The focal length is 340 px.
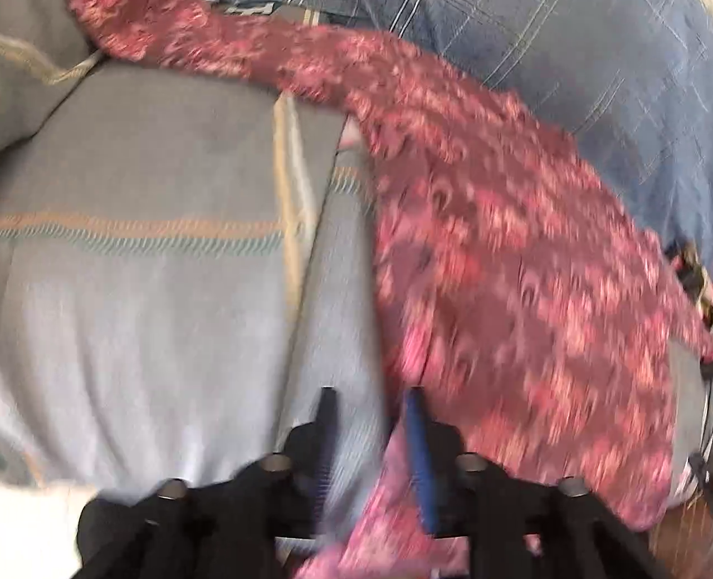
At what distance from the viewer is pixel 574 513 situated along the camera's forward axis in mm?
52

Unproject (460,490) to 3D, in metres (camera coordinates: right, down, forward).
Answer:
(0.025, 0.048, 0.070)

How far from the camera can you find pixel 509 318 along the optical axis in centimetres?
19.1

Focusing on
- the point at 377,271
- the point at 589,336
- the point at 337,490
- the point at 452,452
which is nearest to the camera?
the point at 452,452

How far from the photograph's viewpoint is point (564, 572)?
0.135 ft

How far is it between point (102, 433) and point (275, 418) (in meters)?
0.083

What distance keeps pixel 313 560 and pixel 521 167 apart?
1.121ft

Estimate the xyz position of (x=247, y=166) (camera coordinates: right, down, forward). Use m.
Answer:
(-0.061, -0.069, 0.176)

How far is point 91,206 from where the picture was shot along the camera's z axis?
0.458 feet

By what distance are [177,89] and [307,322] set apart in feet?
0.621

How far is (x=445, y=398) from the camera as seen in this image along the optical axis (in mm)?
162

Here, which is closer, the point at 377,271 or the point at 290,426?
the point at 290,426

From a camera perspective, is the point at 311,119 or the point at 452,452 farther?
the point at 311,119

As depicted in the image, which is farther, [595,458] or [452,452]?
[595,458]

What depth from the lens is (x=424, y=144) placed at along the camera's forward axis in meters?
0.214

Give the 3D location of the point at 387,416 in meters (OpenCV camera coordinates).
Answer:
(0.015, 0.060, 0.156)

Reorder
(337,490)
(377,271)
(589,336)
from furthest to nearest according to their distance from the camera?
1. (589,336)
2. (377,271)
3. (337,490)

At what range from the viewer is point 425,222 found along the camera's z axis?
19.5 centimetres

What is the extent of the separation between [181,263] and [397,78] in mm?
228

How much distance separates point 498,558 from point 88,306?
176 millimetres

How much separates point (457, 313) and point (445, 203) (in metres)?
0.071

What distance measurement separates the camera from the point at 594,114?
0.368m

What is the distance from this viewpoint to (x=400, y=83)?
250mm
